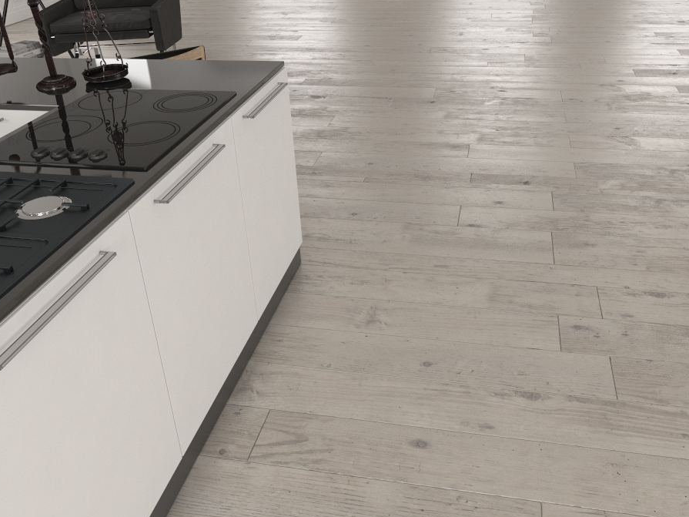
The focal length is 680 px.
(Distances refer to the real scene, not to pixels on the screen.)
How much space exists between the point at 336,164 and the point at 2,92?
1925 mm

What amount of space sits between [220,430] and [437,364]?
29.5 inches

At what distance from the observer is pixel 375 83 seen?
5.24 m

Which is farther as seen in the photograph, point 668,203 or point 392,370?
point 668,203

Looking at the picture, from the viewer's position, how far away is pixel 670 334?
7.97ft

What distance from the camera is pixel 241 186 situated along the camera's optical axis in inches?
86.2

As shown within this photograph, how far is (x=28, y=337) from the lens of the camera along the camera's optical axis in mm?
1190

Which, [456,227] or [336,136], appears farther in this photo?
[336,136]

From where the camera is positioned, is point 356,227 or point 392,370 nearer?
point 392,370

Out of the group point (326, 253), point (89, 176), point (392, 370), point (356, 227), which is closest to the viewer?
point (89, 176)

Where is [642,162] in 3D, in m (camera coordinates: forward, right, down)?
(3.71, 1.65, -0.53)

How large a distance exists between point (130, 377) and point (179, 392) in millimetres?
283

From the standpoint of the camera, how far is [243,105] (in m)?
2.16

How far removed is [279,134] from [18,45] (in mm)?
3875

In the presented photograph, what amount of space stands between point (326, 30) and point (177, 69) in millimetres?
4795

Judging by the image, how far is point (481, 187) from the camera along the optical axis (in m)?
3.54

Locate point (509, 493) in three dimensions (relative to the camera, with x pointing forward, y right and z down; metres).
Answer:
(1.89, 0.45, 0.64)

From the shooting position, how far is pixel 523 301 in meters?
2.65

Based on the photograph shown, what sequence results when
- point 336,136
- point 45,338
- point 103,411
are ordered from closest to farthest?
point 45,338 → point 103,411 → point 336,136

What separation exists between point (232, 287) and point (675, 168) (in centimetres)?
265

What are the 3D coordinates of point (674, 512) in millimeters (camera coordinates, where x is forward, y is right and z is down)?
(1806, 862, 661)

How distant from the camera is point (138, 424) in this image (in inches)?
65.7

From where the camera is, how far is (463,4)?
786cm
